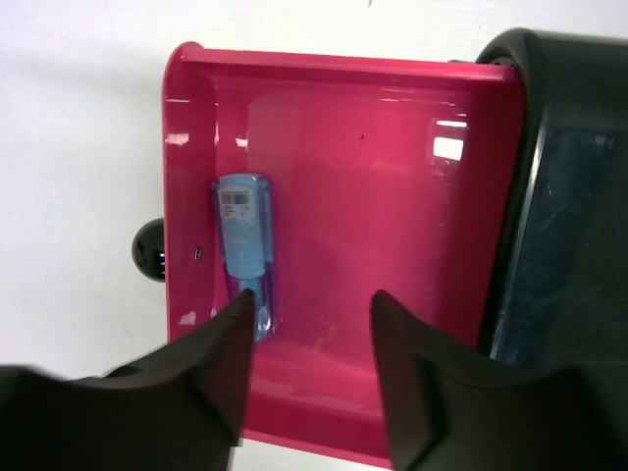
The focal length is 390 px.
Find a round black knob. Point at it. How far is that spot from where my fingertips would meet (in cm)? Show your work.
Where the fingertips would meet: at (313, 296), depth ≈ 14.9 cm
Round black knob: at (149, 249), depth ≈ 18.0 cm
Ahead = object depth - fingertip depth = 18.0 - 14.9 = 3.1 cm
Right of the fingertips ≈ -7.7 cm
Down from the fingertips ≈ -1.7 cm
Distance = √(ahead² + right² + down²) = √(3.1² + (-7.7)² + (-1.7)²) = 8.5 cm
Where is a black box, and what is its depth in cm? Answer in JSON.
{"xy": [569, 196], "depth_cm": 11.6}
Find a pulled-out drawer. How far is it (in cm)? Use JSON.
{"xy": [392, 196], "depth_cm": 17.2}
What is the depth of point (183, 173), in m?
0.17
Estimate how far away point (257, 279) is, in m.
0.18
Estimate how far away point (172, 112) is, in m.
0.16
